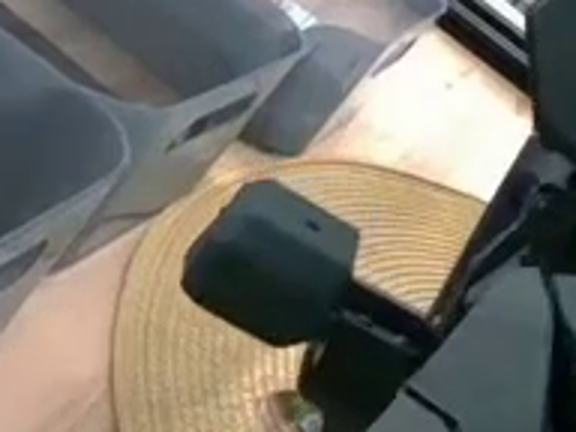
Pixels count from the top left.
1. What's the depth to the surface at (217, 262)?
approximately 10.3 inches
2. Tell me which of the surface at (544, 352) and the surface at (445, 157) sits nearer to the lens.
the surface at (544, 352)
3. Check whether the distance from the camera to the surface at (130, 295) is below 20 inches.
yes
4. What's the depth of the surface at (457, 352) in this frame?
approximately 3.2 inches
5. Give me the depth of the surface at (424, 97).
approximately 25.9 inches
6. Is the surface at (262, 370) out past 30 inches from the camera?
no
